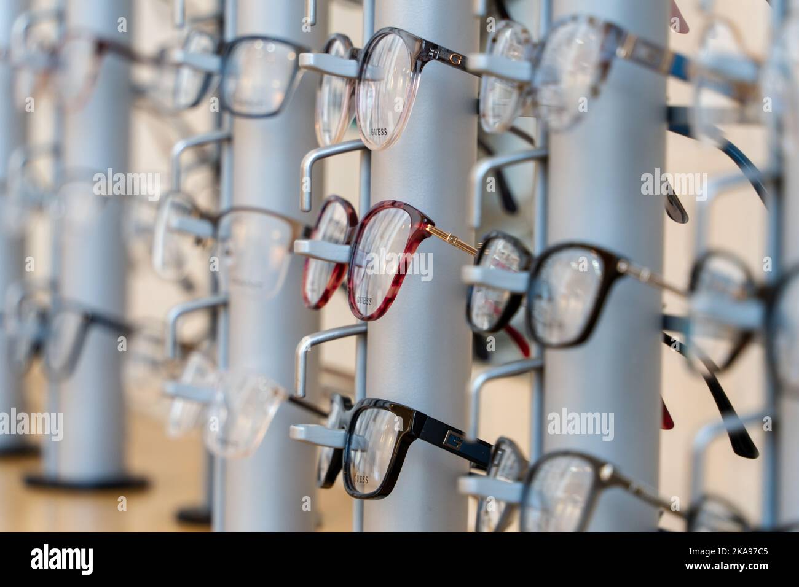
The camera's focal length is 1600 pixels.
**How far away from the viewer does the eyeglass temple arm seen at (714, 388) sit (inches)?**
35.2 in

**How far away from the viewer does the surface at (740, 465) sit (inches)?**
35.7 in

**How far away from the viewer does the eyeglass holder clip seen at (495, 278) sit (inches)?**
35.3 in

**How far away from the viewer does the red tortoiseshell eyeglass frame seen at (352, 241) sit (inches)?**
39.9 in

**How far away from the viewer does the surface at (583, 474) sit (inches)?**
34.4 in

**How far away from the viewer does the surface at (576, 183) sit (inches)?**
36.0 in

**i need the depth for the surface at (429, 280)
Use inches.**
40.2 in

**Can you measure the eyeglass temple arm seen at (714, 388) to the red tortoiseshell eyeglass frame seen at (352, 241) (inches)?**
9.9 in

